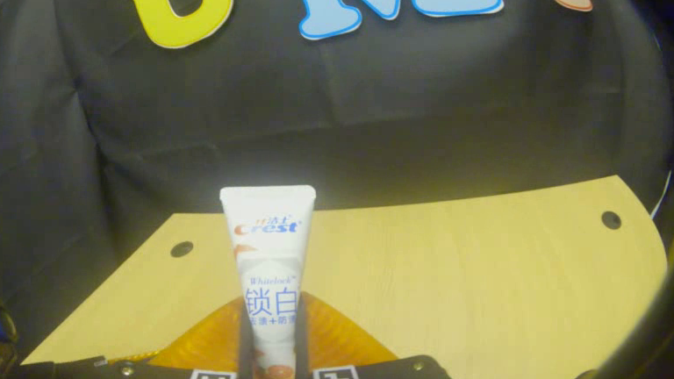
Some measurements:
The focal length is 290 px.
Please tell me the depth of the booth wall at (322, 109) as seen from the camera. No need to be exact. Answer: The depth is 51 centimeters.
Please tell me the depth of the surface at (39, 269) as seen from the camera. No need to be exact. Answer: The depth is 47 centimeters.
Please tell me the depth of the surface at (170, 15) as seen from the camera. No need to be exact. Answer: The depth is 44 centimeters.
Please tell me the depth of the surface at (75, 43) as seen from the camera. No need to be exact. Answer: The depth is 49 centimeters.
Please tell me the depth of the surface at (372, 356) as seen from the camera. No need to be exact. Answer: The depth is 9 centimeters.
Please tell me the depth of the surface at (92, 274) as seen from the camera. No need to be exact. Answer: The depth is 65 centimeters.
